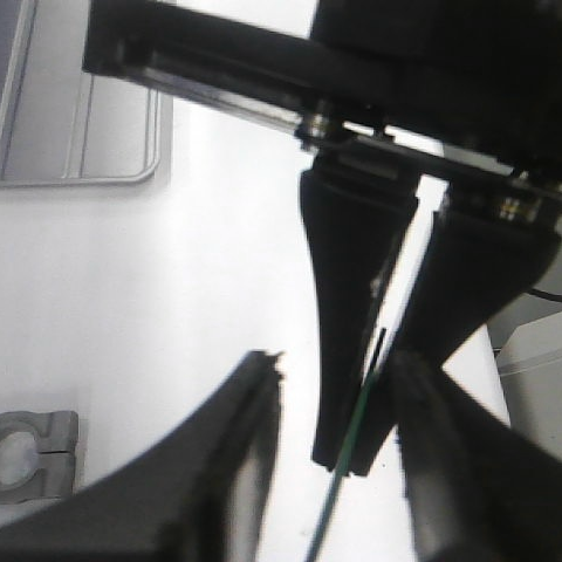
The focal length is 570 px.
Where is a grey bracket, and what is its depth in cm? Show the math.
Pixel: (53, 430)
Edges: (18, 412), (18, 502)
Size in pixels = 502 - 412 = 90 px
Physical size ≈ 4.0 cm
Depth = focal length · physical size / size in pixels = 570 · 4.0 / 90 = 25.3 cm
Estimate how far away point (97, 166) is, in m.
0.348
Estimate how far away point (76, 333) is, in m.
0.303
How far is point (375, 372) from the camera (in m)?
0.127
